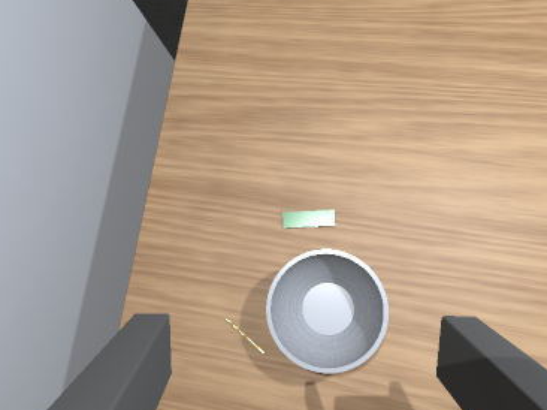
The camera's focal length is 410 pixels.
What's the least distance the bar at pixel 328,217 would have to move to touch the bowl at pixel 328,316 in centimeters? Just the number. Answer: 5
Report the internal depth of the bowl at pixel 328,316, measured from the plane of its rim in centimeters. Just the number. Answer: 6
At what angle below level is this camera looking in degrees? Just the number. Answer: 74
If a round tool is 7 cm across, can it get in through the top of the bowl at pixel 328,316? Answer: Yes.
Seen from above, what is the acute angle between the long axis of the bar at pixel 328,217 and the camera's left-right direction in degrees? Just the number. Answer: 1
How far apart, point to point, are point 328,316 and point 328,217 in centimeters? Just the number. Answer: 11
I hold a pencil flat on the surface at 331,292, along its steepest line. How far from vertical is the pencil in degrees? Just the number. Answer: 89
